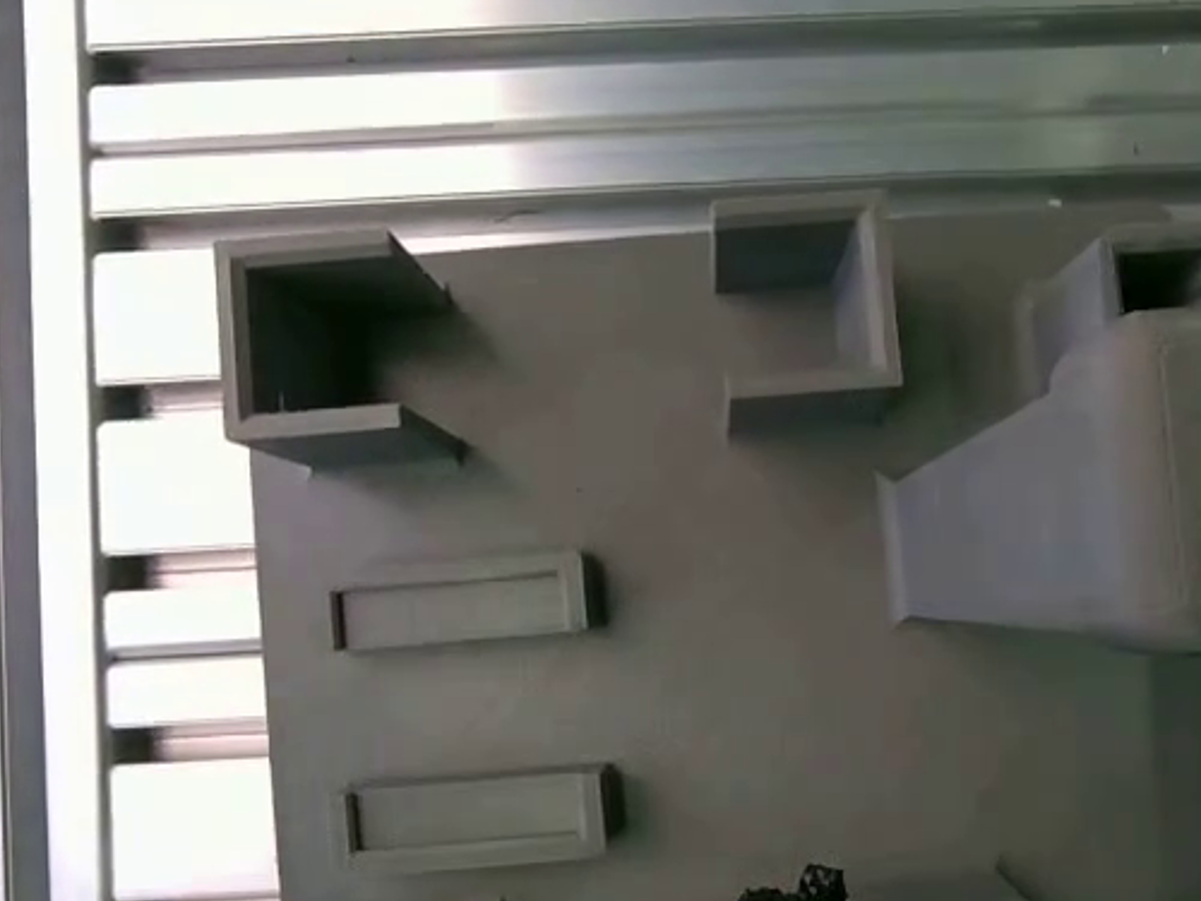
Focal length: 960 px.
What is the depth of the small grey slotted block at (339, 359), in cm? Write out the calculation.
Physical size ~ 4.7 cm
Edge pixels: (333, 236), (346, 467)
Size in the image = sqrt((346 - 333)**2 + (467 - 236)**2) = 231 px
Depth = focal length * physical size / size in the image = 960 * 4.7 / 231 = 19.5 cm
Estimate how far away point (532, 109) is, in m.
0.223
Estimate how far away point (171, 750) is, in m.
0.218
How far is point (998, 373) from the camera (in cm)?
21.6
